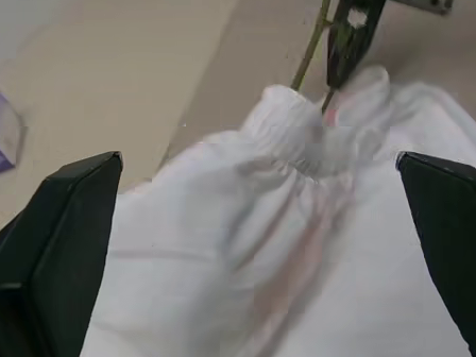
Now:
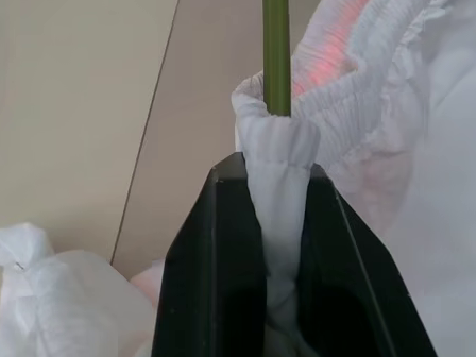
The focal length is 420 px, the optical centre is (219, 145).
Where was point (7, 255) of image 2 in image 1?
hidden
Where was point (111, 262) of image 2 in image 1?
hidden
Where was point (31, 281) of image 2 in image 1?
hidden
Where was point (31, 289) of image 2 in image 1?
hidden
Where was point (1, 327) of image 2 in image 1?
out of view
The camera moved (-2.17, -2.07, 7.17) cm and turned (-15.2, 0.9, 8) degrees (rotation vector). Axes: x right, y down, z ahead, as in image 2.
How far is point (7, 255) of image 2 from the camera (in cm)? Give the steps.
Match in image 1: hidden, so can't triangulate
Depth by eye ≈ 22.6 cm
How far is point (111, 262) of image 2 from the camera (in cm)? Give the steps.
Match in image 1: hidden, so can't triangulate
Depth by eye ≈ 25.5 cm
